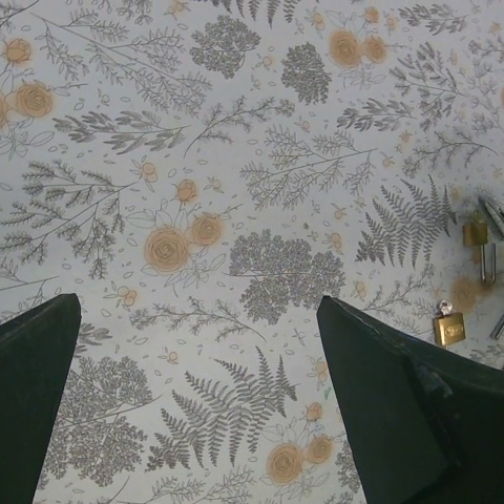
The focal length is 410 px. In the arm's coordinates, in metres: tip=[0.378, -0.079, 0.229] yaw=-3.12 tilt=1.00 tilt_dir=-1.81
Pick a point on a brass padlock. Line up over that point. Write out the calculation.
Brass padlock: pixel (447, 324)
Where the gripper would land: (108, 295)
Gap right in the image ≈ 0.376 m
Gap up in the image ≈ -0.036 m
Image right, in the arm's axes = (cos(yaw), sin(yaw)) = (cos(-3.12), sin(-3.12)) = (-1.000, -0.022)
Image up, in the arm's axes = (-sin(yaw), cos(yaw)) = (0.022, -1.000)
Move = gap right × image right + gap up × image up = 0.376 × (-1.000, -0.022) + (-0.036) × (0.022, -1.000) = (-0.377, 0.028) m
Target = tip + move = (0.378, -0.079) + (-0.377, 0.028) = (0.001, -0.051) m
Distance to move = √((-0.377)² + 0.028²) = 0.378 m
Already lined up (within 0.02 m)? 0.378 ≥ 0.02, so no
